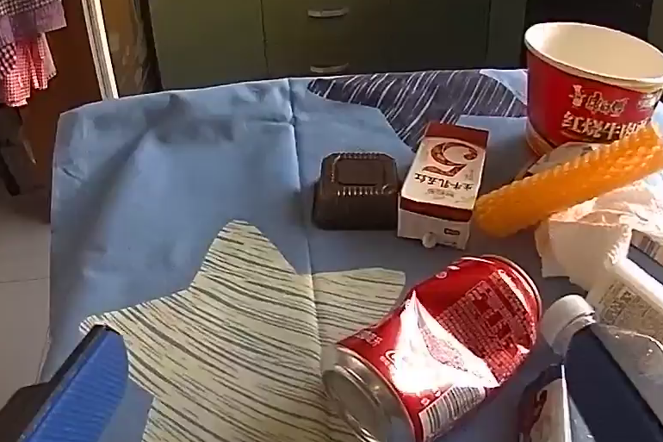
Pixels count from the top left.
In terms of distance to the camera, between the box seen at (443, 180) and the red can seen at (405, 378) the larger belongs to the box.
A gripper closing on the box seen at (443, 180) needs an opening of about 5.1 centimetres.
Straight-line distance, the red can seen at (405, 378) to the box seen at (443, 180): 18.8 centimetres.
